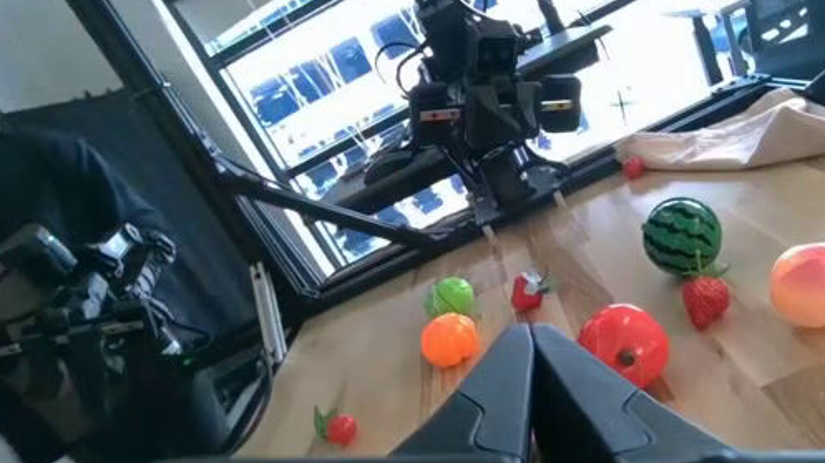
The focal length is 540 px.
Lateral offset direction of the pink-orange peach relative to the TCP: left or right?
right
fingertips to the pink-orange peach, forward component along the tool axis only?
about 7.7in
